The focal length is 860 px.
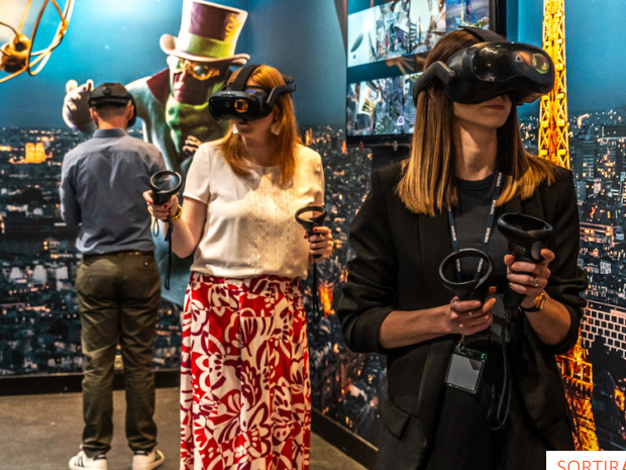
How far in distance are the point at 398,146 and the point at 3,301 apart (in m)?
3.17

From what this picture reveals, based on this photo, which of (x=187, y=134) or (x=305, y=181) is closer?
(x=305, y=181)

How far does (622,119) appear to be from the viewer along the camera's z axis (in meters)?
2.36

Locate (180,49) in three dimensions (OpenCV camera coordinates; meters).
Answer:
(-0.88, -1.24, 5.71)

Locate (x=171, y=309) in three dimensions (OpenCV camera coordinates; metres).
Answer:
(-0.96, 0.50, 5.78)

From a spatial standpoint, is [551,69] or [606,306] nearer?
[551,69]

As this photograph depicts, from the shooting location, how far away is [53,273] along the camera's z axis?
5.58 m

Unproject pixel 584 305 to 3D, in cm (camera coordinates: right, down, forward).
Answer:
(49, 13, 158)

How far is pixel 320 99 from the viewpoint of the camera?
14.9 ft

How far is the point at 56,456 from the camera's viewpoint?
427 centimetres

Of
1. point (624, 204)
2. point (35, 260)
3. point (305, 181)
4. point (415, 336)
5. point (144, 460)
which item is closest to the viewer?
point (415, 336)

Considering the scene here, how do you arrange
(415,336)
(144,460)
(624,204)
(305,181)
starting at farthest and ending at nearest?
(144,460)
(305,181)
(624,204)
(415,336)

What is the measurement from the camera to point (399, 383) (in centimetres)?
157

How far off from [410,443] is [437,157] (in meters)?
0.51

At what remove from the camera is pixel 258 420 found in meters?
2.70

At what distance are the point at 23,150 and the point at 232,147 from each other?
3.22 m

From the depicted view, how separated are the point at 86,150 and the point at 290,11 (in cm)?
165

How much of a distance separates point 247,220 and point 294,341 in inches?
16.9

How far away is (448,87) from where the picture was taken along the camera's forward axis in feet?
5.05

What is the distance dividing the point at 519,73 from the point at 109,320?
9.49 feet

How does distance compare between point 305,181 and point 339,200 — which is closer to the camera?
point 305,181

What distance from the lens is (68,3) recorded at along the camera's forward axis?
5521 millimetres

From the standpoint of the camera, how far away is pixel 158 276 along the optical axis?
409cm
